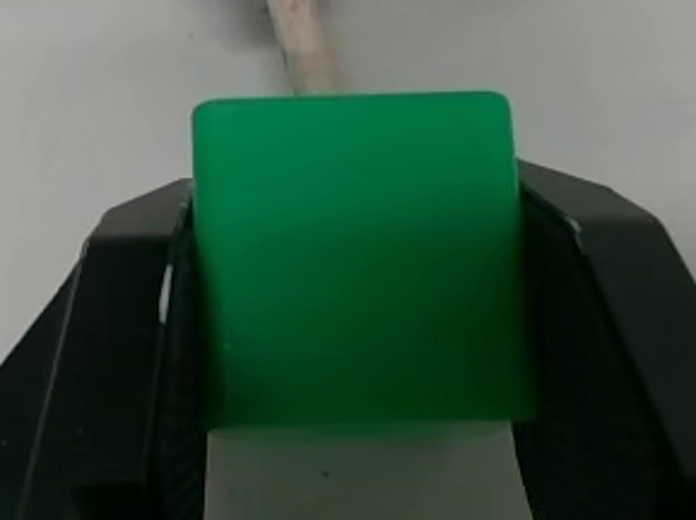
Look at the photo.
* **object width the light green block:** 2.6 centimeters
